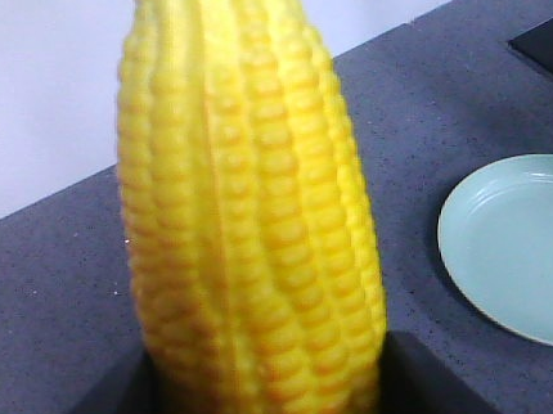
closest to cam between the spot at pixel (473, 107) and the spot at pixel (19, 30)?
The spot at pixel (19, 30).
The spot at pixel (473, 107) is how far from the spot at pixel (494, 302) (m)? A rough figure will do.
0.24 metres.
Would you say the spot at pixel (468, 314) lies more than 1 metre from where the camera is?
No.
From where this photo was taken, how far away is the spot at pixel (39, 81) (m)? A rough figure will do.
0.57 metres.
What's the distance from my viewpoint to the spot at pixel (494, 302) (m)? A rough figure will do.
0.52 metres.
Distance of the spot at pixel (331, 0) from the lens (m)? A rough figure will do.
0.70 metres.
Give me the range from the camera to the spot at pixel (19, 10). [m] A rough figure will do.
0.53 metres.
